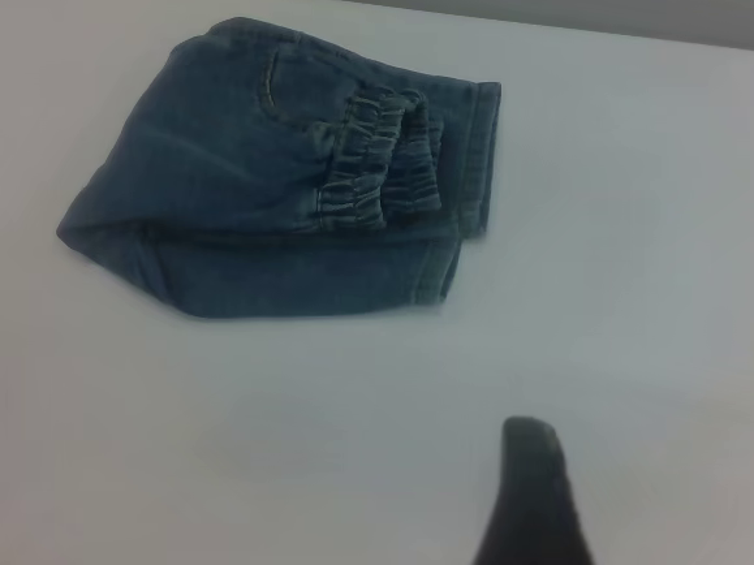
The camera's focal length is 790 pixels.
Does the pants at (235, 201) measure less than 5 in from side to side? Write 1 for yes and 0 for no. 0
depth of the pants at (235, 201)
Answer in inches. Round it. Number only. 22
